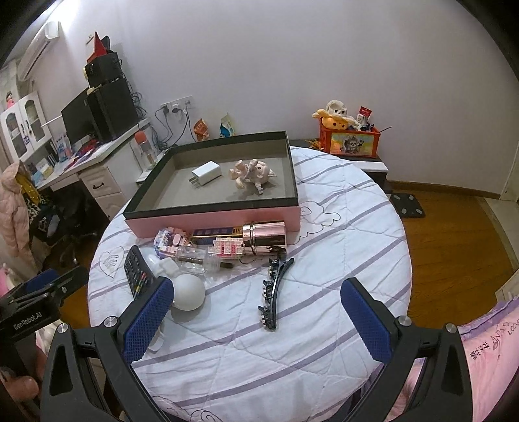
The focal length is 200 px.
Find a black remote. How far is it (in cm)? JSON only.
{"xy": [139, 276], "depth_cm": 20.3}
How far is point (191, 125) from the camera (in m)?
1.186
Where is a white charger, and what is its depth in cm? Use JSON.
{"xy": [208, 172], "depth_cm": 38.4}
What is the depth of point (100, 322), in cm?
20.5
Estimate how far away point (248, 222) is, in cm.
27.5
